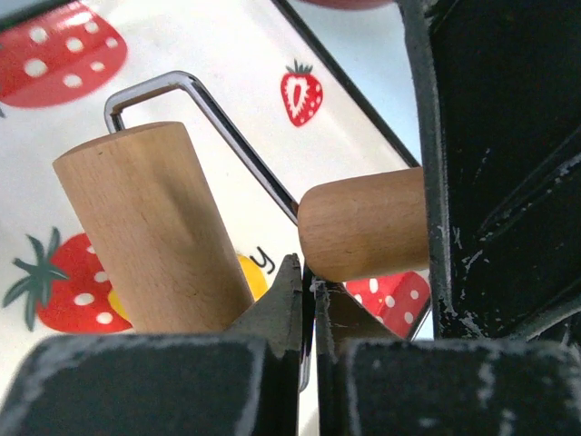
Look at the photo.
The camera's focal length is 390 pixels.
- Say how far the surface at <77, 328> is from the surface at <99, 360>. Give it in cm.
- 16.9 centimetres
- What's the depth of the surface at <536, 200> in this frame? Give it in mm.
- 70 millimetres
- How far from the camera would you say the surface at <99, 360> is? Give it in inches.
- 1.4 inches
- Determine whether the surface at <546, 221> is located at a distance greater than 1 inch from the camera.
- yes
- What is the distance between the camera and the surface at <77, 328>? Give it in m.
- 0.180 metres
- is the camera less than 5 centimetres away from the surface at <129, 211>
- no
